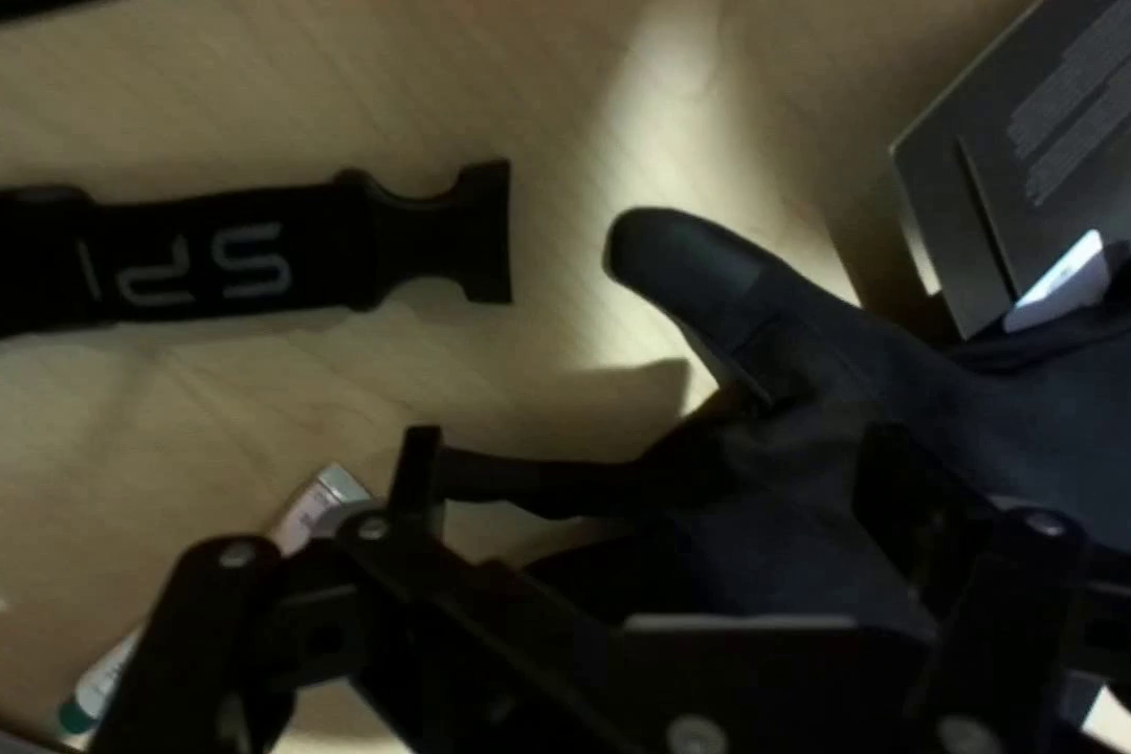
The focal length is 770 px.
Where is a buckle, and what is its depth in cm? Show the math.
Position in the image: (29, 286)
Edges: (22, 188), (35, 331)
Span in the image = √((35 - 22)² + (331 - 188)²) = 144 px
Physical span ≈ 3.0 cm
Distance = focal length · physical span / span in the image = 770 · 3.0 / 144 = 16.0 cm
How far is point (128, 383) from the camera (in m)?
0.189
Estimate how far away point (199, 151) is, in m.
0.166
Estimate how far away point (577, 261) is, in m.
0.194
